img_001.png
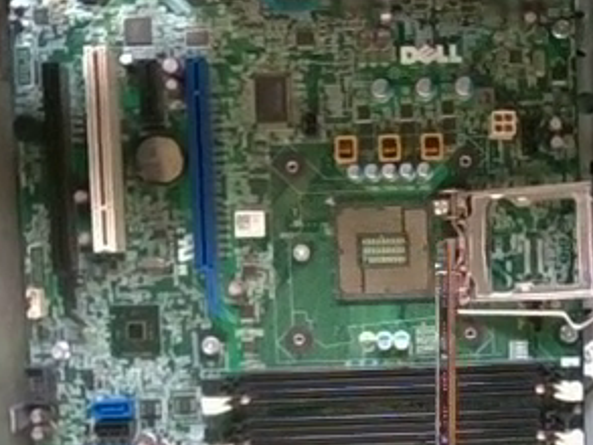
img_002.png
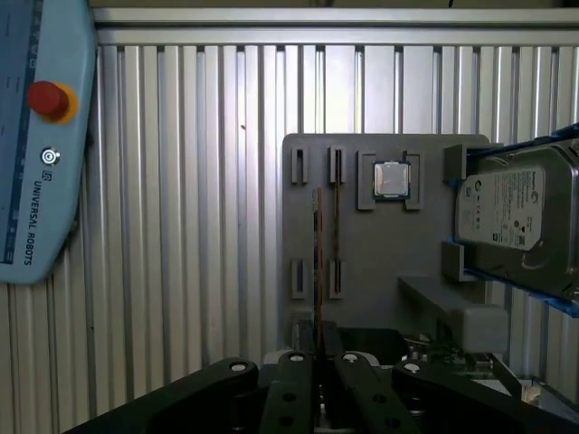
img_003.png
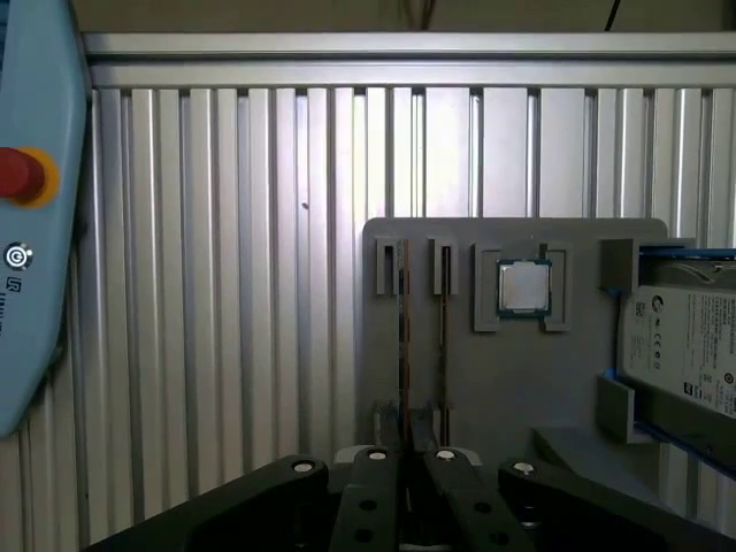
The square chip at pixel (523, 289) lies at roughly 11.5 inches from the camera.
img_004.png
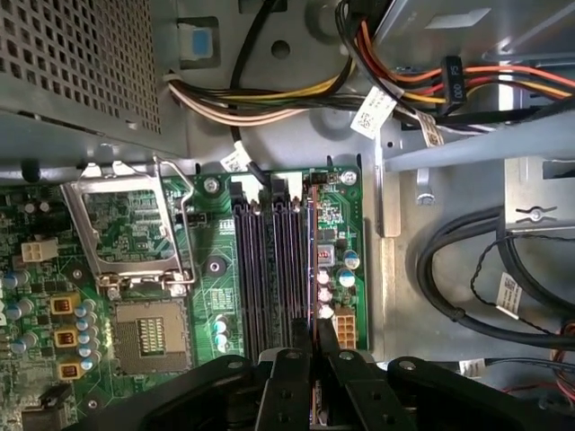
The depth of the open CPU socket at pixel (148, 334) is 7.6 inches.
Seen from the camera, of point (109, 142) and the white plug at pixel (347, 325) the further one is the white plug at pixel (347, 325).
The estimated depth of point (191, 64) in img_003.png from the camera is 12.0 inches.
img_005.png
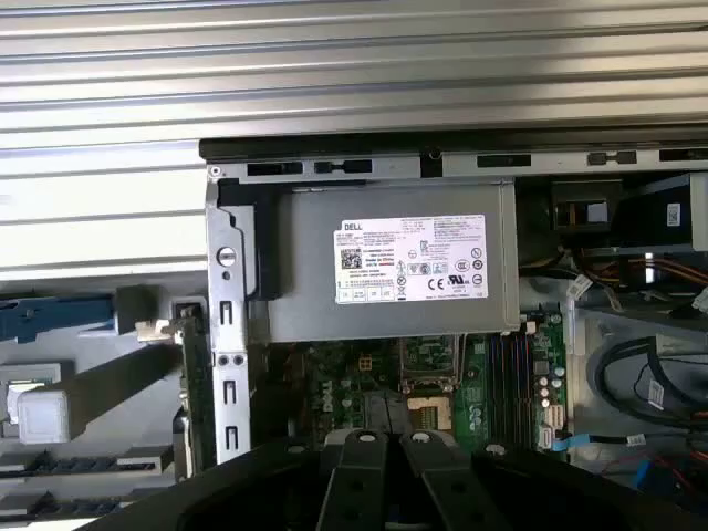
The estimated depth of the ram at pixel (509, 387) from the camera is 14.3 inches.
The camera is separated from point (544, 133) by 8.4 inches.
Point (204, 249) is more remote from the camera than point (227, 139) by 6.5 inches.
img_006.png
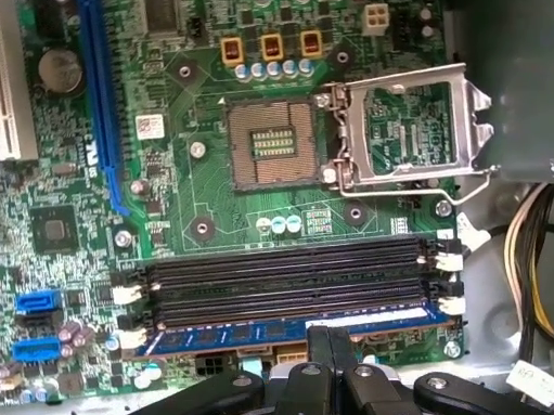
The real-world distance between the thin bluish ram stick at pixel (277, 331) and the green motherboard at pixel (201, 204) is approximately 2.8 inches.
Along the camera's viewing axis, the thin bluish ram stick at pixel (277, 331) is 7.3 inches out.
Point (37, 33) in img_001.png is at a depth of 14.6 inches.
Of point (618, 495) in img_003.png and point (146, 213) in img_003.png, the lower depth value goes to point (618, 495) in img_003.png.
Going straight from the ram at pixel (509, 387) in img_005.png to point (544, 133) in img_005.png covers 8.9 inches.
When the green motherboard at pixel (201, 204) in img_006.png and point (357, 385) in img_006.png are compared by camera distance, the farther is the green motherboard at pixel (201, 204) in img_006.png.
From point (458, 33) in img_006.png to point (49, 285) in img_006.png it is 9.3 inches.
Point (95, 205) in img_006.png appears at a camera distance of 8.3 inches.
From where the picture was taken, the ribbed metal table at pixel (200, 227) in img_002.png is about 14.2 inches away.
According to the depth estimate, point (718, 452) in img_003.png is 8.6 inches from the camera.
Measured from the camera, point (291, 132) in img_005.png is 14.8 inches away.
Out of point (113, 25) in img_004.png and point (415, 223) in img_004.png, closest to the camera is point (113, 25) in img_004.png.
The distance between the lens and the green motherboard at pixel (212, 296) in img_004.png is 7.6 inches.
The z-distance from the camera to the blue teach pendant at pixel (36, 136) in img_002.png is 12.7 inches.
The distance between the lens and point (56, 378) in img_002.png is 14.6 inches.
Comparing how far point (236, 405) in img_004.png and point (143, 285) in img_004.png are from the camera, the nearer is point (236, 405) in img_004.png.
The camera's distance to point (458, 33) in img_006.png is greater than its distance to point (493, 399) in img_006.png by 4.2 inches.
